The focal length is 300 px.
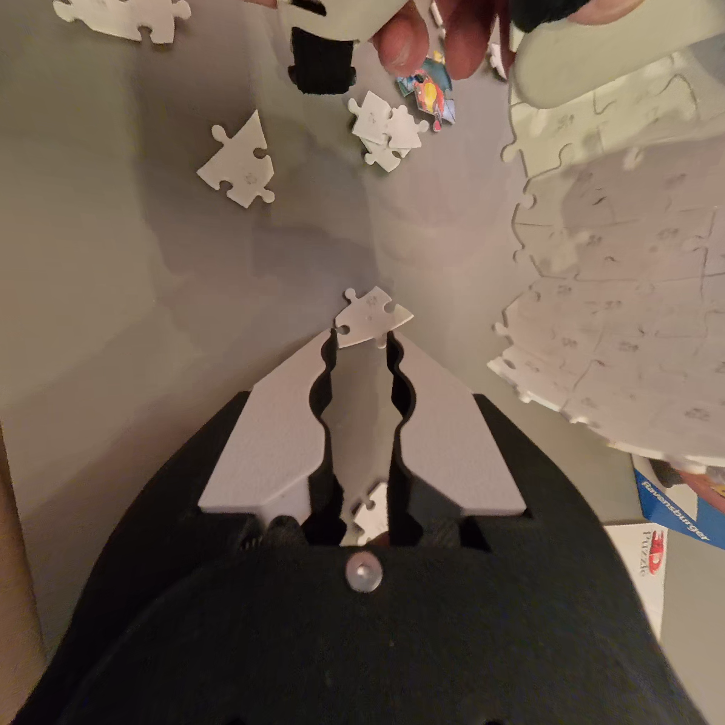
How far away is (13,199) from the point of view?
0.365ft

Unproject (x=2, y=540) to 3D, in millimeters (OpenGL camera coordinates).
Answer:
(-133, -66, -112)

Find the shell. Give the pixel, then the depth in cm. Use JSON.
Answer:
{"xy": [627, 274], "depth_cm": 12.0}

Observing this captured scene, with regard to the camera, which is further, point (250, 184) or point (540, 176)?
point (250, 184)

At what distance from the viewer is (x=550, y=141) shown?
11.3cm

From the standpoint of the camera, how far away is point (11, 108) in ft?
0.363

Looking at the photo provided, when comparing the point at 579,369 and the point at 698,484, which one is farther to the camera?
the point at 698,484

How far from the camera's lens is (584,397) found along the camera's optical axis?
101 millimetres

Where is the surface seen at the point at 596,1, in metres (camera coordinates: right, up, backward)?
(0.054, 0.083, -0.070)

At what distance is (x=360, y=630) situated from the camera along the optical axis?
43mm

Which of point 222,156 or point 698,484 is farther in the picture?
point 698,484

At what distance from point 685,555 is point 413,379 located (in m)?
0.371

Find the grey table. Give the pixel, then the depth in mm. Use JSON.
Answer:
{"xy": [118, 255], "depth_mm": 123}

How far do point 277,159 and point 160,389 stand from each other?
119 mm

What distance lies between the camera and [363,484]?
16.3cm

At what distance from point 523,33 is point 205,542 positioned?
0.151 metres

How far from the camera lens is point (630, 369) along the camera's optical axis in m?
0.108

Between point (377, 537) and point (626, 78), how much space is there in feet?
0.695

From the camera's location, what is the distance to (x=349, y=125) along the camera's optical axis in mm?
159
